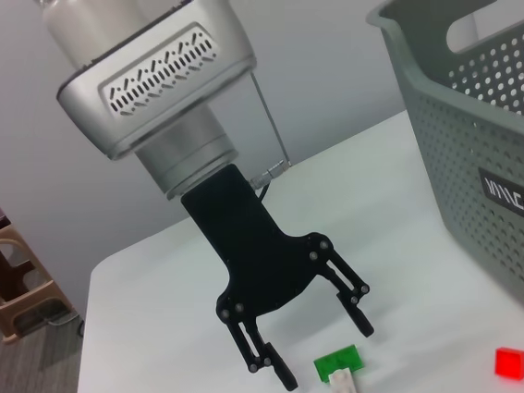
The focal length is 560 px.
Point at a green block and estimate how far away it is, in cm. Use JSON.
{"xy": [347, 358], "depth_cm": 40.0}
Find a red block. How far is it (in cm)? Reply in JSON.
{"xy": [511, 361], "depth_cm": 34.1}
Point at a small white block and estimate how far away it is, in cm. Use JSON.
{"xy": [341, 379], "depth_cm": 39.1}
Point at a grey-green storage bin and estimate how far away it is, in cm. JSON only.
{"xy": [484, 104], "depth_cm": 29.5}
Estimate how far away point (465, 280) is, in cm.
42.8
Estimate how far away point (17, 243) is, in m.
1.87
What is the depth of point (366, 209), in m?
0.57
